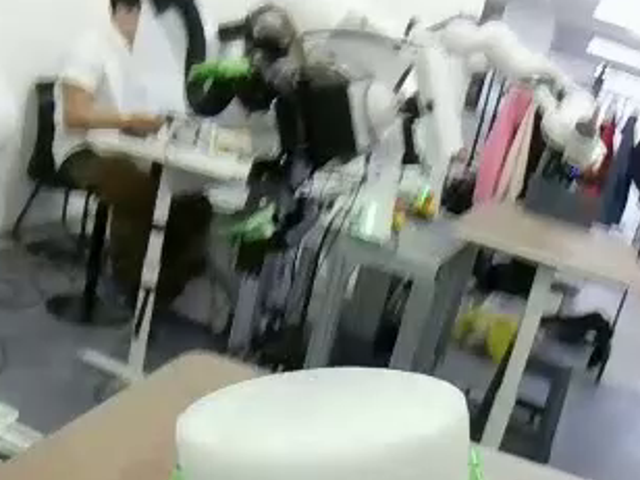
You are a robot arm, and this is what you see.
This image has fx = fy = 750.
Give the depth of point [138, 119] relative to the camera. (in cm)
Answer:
249.7 cm.
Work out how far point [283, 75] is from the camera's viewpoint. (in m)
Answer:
0.499 m.
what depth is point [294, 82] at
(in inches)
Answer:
19.9 in.
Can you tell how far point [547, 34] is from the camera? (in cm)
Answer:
612.5 cm.
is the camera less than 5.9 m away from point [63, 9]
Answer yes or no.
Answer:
Yes.
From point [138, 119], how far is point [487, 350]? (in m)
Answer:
2.225 m.
